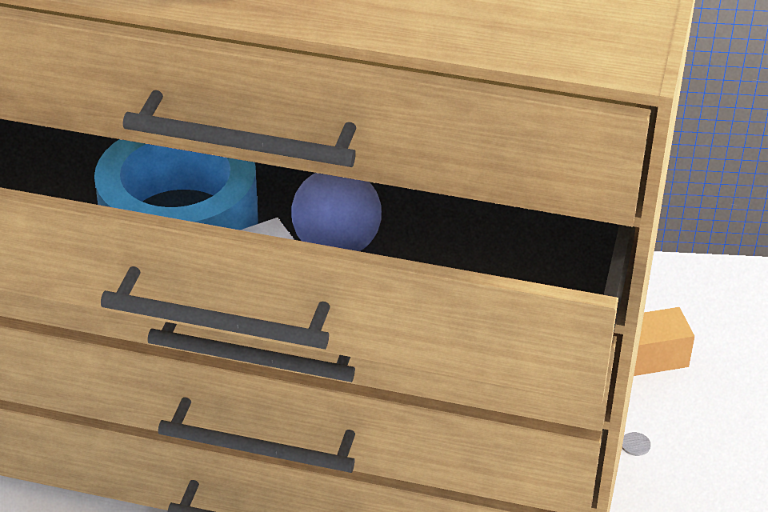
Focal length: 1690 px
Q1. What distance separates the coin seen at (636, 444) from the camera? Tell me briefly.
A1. Maybe 1.44 meters.

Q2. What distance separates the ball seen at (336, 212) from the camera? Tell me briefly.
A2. Maybe 1.13 meters.

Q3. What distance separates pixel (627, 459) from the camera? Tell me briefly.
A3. Maybe 1.43 meters.

